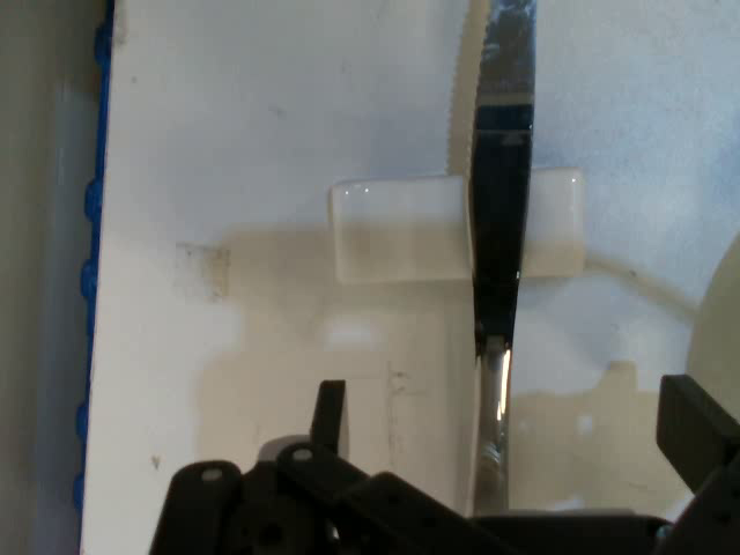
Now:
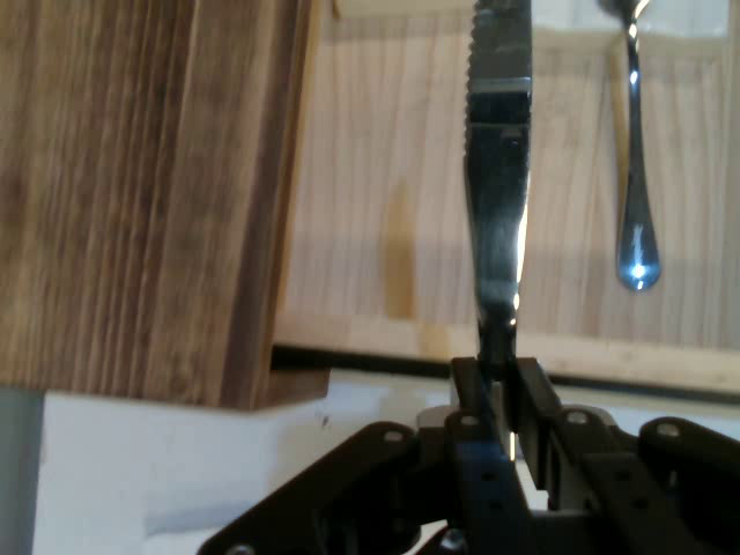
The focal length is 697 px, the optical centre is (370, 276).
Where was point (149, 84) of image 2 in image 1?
out of view
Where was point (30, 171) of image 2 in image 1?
out of view
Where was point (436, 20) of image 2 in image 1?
out of view
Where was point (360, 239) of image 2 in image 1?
out of view
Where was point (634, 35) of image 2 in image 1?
out of view
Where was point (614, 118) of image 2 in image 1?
out of view
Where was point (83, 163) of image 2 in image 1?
out of view
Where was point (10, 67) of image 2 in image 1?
out of view
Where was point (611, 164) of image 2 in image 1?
out of view
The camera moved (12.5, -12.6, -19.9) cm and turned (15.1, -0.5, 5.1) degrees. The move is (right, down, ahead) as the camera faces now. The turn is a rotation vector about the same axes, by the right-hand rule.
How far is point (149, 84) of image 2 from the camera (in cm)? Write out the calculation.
Match in image 1: out of view, so can't triangulate
Depth: about 31.5 cm
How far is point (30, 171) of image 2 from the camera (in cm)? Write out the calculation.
Match in image 1: out of view, so can't triangulate
Depth: about 32.0 cm
